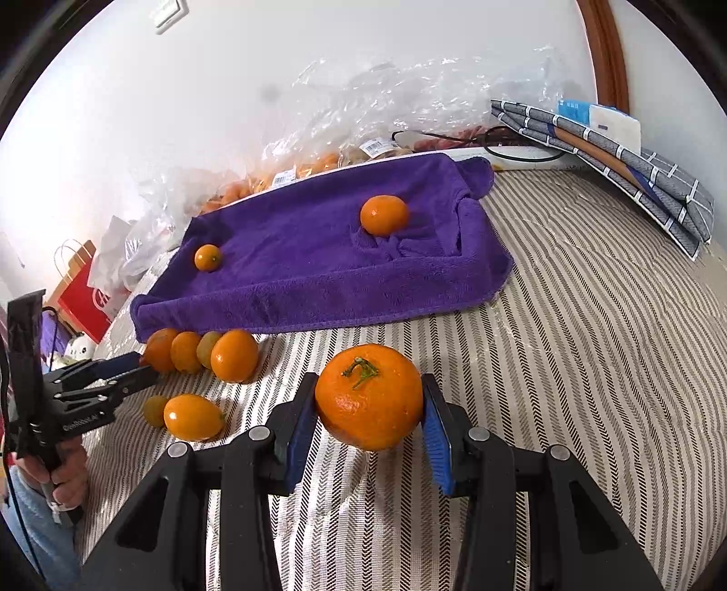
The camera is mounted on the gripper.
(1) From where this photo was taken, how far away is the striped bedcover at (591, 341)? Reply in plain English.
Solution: The striped bedcover at (591, 341) sits 0.120 m from the camera.
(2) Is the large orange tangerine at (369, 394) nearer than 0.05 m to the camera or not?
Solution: no
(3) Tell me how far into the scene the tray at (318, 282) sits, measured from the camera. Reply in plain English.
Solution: The tray at (318, 282) is at a depth of 0.160 m.
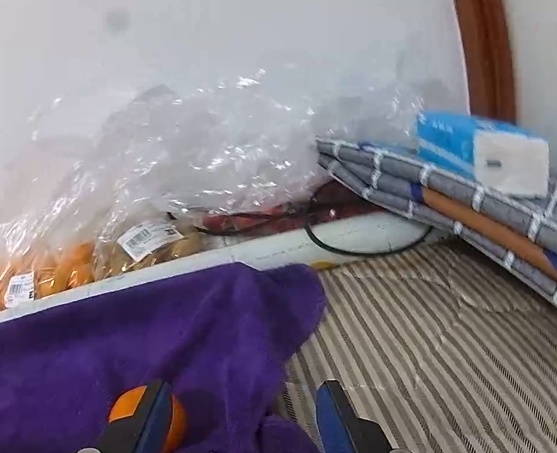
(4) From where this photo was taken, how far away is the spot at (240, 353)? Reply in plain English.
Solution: The spot at (240, 353) sits 0.182 m from the camera.
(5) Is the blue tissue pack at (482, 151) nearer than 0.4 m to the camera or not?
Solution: yes
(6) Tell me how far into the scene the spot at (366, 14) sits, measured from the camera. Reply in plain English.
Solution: The spot at (366, 14) is at a depth of 0.399 m.
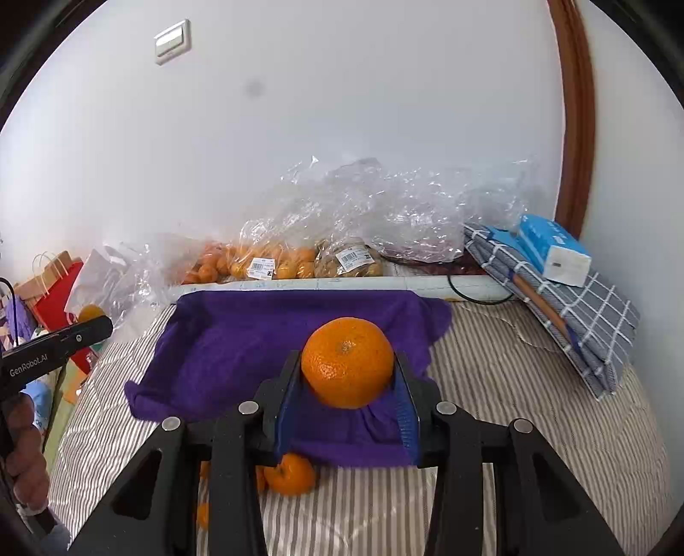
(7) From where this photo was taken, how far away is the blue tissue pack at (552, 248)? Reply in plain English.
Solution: The blue tissue pack at (552, 248) sits 0.286 m from the camera.
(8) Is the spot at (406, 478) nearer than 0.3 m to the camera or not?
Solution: yes
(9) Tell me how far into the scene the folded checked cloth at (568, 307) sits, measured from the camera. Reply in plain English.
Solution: The folded checked cloth at (568, 307) is at a depth of 0.226 m.
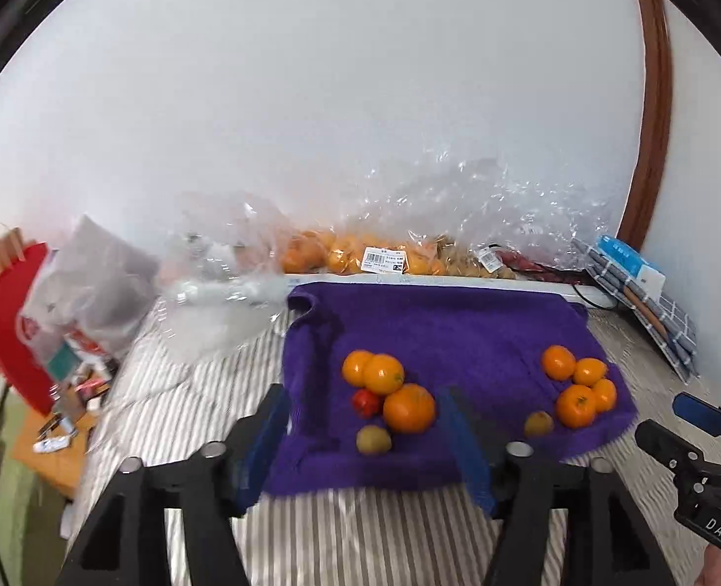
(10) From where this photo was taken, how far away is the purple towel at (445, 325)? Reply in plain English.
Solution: The purple towel at (445, 325) sits 0.334 m from the camera.
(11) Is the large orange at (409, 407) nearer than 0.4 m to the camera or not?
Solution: yes
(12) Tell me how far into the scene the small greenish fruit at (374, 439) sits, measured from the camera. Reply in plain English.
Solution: The small greenish fruit at (374, 439) is at a depth of 0.198 m.
